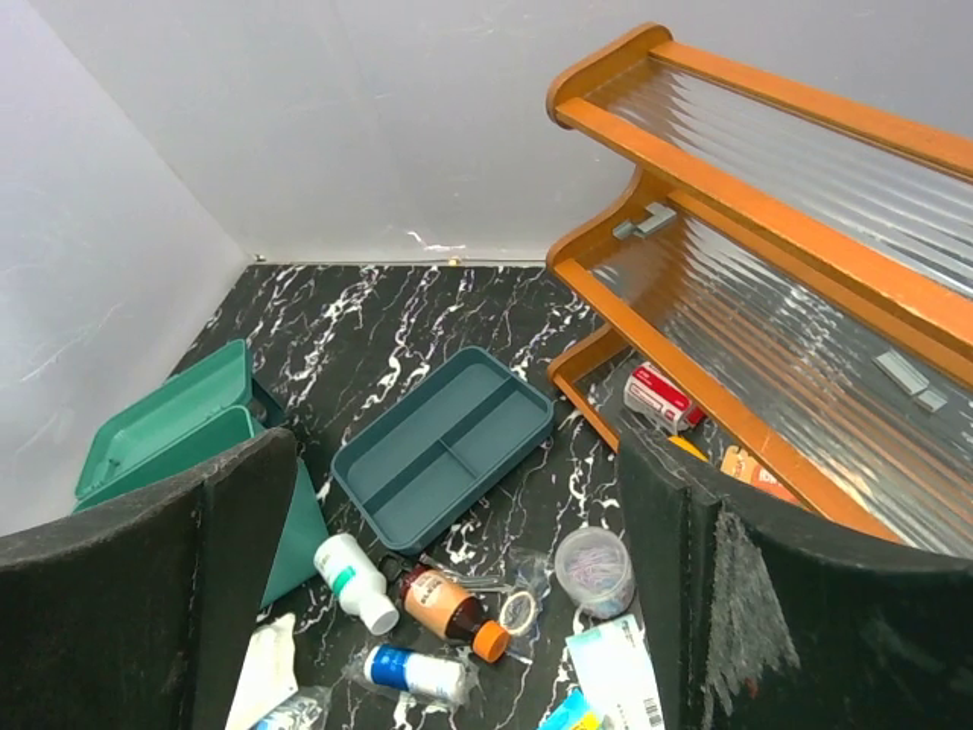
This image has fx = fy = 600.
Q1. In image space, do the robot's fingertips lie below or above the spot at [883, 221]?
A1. below

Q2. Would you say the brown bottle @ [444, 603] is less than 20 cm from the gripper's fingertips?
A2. nope

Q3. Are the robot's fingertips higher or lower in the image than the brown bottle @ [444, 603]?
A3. higher

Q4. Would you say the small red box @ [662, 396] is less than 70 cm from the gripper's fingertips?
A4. yep

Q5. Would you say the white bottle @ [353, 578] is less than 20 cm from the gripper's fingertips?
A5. nope

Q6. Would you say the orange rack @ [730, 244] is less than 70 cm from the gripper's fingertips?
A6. yep

